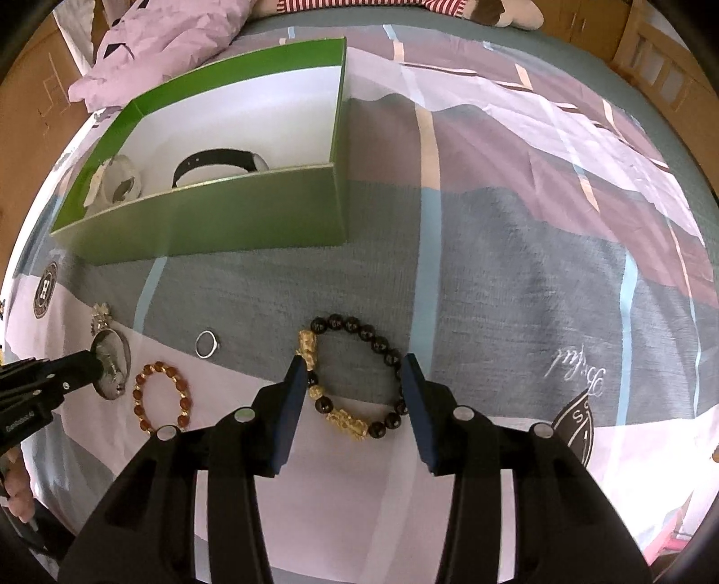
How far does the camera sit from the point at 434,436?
0.069 metres

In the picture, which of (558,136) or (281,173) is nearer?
(281,173)

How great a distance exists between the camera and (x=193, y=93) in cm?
21.6

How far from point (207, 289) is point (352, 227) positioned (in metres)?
0.111

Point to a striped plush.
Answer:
[359, 0]

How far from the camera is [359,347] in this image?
0.158 meters

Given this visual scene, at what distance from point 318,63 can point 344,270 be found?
0.223 metres

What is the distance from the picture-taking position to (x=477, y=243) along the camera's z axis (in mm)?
177

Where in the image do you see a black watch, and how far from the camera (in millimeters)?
(215, 162), 158 millimeters

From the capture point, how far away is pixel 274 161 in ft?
0.698

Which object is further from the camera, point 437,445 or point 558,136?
point 558,136

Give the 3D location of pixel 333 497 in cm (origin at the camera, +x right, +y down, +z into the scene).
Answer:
(-1.2, 11.8, 12.7)

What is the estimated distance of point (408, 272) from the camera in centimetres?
17.3

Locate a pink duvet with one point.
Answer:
[179,40]

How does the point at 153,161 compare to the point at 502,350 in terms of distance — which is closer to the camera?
the point at 502,350

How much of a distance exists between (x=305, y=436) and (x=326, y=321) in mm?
70

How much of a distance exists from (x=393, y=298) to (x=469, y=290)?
49 mm

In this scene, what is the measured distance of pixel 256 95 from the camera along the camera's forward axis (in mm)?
237

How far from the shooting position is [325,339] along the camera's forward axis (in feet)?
0.528

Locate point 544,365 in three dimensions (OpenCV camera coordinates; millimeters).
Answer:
(118, 45, 139)
